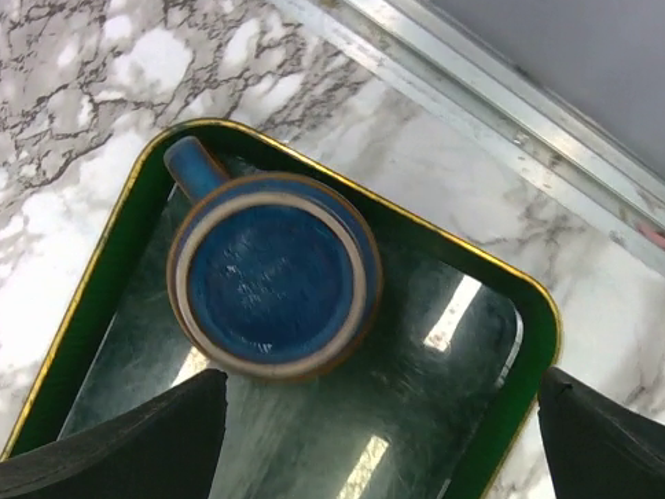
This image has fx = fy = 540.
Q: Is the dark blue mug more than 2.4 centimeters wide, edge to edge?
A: yes
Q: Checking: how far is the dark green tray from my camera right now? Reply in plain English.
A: The estimated depth of the dark green tray from the camera is 24.6 centimeters.
